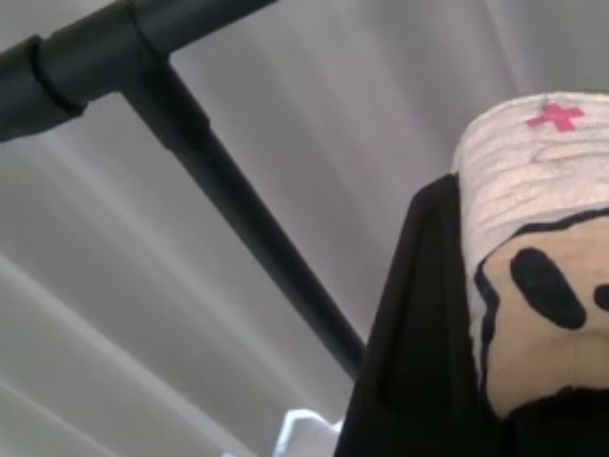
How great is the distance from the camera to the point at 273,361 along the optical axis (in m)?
1.381

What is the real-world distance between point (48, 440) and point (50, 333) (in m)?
0.297

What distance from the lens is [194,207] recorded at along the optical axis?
1099 millimetres

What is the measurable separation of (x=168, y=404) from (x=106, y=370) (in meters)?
0.152

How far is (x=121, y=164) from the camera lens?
1.027m

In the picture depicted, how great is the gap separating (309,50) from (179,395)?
2.423 ft

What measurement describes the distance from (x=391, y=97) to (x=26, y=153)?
0.498 m

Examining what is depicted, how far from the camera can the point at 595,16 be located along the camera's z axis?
3.070 ft

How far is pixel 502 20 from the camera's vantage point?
93.0cm

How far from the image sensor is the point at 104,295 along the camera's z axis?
1.191 metres

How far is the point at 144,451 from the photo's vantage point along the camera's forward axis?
145.0 centimetres

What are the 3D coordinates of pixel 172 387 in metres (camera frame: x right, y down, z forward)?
(-0.236, 0.292, 1.338)

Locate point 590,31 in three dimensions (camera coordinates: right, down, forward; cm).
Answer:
(41.3, -28.5, 95.2)

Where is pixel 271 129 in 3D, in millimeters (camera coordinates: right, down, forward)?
(-44, -142, 1018)

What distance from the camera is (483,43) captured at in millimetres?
952

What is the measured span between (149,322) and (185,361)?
0.396 feet

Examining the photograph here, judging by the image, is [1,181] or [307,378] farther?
[307,378]

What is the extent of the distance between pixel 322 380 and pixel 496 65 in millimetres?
744

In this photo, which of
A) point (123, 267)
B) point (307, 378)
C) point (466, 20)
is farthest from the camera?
point (307, 378)

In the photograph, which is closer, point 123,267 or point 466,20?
point 466,20

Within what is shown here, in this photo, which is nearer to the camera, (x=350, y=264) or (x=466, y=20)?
(x=466, y=20)

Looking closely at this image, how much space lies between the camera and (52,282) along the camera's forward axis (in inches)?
44.73

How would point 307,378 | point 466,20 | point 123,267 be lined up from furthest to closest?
1. point 307,378
2. point 123,267
3. point 466,20
